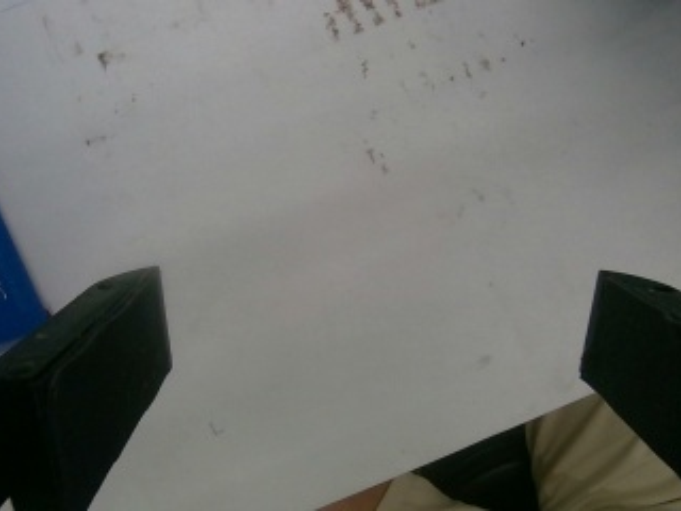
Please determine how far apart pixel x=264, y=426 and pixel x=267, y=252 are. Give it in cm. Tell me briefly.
My estimate is 9.2 cm.
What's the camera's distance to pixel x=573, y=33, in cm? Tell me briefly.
Its depth is about 24.5 cm.
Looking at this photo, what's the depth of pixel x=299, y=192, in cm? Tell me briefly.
23.8 cm.
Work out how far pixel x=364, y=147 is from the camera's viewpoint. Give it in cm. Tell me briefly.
24.0 cm.
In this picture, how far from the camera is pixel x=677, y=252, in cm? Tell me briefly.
It's about 25.2 cm away.
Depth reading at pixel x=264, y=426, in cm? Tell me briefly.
24.1 cm.
